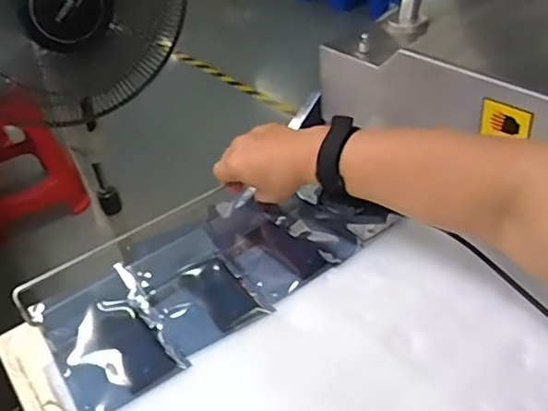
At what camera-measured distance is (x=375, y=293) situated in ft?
1.715

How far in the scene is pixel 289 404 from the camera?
442 mm

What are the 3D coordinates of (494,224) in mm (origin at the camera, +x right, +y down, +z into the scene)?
(159, 14, 397)

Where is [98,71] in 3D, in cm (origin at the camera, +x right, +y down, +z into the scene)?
(-30.9, -23.6, 96.9)

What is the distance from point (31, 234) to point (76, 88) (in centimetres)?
105.0

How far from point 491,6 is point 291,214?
0.555 m

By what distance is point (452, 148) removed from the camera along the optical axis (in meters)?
0.419

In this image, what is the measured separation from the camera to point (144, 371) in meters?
0.469

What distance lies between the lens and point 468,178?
0.407 m

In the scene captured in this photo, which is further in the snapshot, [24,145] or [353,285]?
[24,145]

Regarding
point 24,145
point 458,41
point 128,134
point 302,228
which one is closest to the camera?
point 302,228

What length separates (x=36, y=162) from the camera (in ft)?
6.665

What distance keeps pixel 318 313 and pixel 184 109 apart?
219.5cm

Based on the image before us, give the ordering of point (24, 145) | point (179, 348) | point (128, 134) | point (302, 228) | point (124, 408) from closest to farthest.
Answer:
1. point (124, 408)
2. point (179, 348)
3. point (302, 228)
4. point (24, 145)
5. point (128, 134)

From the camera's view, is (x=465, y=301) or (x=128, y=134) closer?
(x=465, y=301)

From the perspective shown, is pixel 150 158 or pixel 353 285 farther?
pixel 150 158

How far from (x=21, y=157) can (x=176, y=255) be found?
1.667 meters

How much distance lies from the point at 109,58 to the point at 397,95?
1.901ft

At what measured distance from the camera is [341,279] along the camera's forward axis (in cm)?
54.2

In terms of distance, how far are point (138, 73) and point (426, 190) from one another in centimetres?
73.5

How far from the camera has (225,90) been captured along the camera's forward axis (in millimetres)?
2589

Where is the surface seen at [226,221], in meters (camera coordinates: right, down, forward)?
(-0.053, 0.018, 0.617)

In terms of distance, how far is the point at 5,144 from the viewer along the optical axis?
6.045ft
